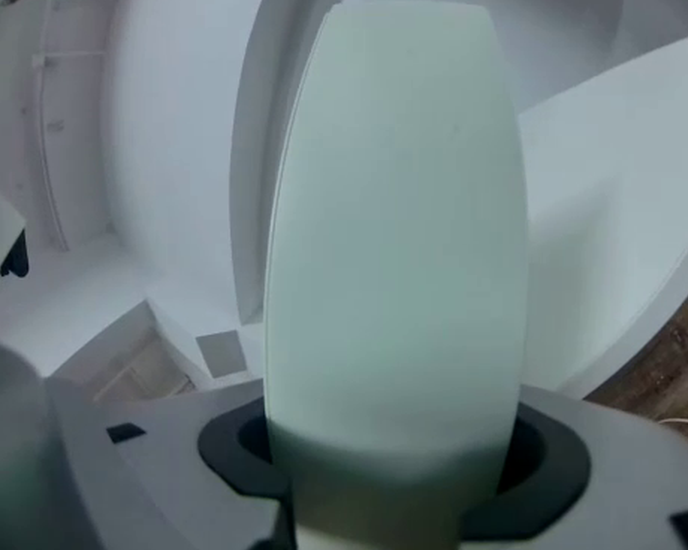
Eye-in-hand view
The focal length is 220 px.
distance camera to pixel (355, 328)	0.064 metres.
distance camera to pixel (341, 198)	0.066 metres.
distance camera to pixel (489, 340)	0.056 metres.
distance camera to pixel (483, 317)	0.057 metres.
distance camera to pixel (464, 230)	0.058 metres.
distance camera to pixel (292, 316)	0.068 metres.
